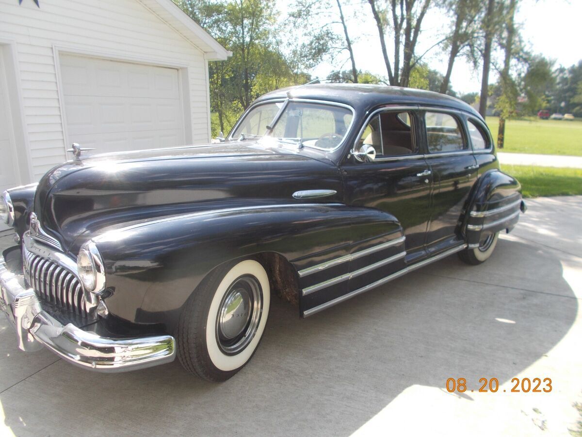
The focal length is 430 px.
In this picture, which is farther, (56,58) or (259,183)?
(56,58)

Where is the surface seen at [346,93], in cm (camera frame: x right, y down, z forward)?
(48, -107, 370)

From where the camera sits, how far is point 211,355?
250 cm

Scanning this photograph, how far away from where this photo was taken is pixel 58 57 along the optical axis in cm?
637

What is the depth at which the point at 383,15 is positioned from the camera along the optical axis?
34.9 feet

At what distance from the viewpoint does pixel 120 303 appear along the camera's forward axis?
2143 mm

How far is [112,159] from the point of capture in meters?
2.88

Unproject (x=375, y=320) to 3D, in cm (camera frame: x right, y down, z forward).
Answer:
(70, 84, 355)

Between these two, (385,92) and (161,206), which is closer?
(161,206)

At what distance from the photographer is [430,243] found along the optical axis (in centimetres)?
421

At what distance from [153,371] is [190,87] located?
712 centimetres

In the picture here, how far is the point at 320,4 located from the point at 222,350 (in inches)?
436

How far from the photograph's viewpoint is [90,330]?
7.05ft

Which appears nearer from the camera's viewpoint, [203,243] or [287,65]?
[203,243]

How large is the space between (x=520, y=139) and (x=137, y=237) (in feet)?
114

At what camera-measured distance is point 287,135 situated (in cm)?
377

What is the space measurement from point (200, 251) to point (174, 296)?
268 mm

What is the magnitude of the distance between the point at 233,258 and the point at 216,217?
0.27 metres

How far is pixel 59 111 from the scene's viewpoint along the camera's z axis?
21.2ft

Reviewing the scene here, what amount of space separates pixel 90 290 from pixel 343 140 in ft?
7.13

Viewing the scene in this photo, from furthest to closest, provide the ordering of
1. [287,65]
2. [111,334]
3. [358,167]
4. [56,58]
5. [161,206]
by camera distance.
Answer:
[287,65], [56,58], [358,167], [161,206], [111,334]

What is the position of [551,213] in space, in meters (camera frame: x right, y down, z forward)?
(4.53, -0.09, 7.45)

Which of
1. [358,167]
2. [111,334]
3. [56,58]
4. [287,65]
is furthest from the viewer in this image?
[287,65]
